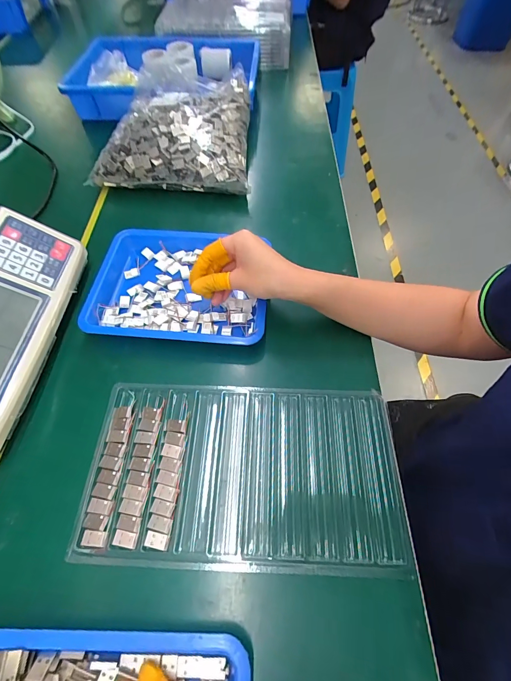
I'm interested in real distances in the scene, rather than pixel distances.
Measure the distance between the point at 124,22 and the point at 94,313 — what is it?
4.353 feet

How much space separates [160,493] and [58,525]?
3.62 inches

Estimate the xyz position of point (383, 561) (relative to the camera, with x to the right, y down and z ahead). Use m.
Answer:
(0.107, 0.185, 0.277)

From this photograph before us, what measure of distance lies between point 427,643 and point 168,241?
49.8 cm

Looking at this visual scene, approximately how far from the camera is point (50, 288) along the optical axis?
1.275 feet

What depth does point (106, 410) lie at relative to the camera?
1.146 feet

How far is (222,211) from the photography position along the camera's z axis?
0.54m

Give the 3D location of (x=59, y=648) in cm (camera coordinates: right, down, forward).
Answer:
(-14.0, 22.0, 23.6)

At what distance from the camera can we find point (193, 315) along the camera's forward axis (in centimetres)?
40.4

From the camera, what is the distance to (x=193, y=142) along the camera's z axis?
1.621 feet

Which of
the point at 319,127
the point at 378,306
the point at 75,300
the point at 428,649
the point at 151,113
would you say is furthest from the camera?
the point at 319,127

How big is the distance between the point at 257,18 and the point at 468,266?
1.77m

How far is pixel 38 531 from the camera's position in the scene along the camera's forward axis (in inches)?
11.53

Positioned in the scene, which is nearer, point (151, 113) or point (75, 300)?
point (75, 300)

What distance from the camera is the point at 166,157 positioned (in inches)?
19.58

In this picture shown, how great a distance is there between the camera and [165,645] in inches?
9.31

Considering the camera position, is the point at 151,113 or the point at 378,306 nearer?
the point at 378,306

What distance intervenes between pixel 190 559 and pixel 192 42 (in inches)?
35.78

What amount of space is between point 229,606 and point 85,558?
12.7 centimetres

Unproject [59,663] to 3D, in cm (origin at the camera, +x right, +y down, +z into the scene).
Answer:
(-14.0, 23.0, 23.5)

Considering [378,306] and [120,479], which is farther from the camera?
[378,306]

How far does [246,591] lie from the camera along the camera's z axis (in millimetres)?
273

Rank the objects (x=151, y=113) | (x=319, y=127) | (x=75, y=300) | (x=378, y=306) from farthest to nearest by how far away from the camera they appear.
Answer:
(x=319, y=127) > (x=151, y=113) > (x=75, y=300) > (x=378, y=306)
